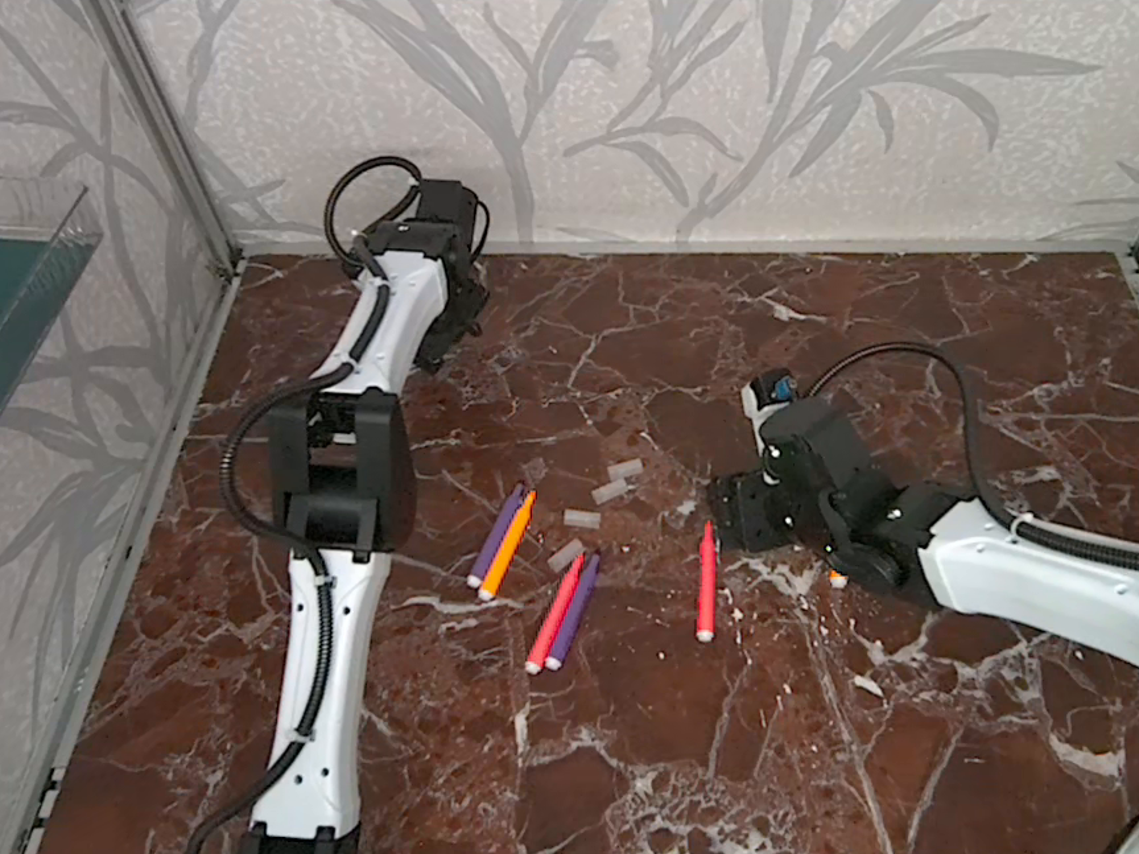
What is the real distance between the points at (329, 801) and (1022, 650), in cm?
61.8
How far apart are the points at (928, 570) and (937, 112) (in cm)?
66.8
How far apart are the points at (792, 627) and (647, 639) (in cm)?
13.8
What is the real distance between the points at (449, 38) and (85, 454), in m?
0.574
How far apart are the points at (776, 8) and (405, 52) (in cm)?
40.4
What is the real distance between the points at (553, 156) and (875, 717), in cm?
71.2
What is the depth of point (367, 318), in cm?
77.8
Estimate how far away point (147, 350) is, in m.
1.119
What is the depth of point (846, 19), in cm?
104.3
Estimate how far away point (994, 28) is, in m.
1.051
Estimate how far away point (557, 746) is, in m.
0.850
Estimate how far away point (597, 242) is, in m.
1.268
